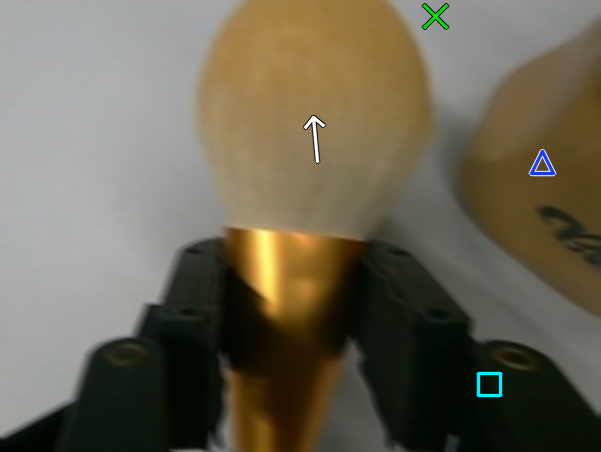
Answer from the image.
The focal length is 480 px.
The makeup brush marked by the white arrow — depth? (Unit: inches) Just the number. 2.9
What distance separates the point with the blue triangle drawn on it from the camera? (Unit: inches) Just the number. 4.2
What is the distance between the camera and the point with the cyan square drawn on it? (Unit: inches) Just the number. 2.5
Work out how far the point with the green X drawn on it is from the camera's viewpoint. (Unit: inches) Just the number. 6.5
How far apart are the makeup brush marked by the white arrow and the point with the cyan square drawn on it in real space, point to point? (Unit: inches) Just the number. 1.7
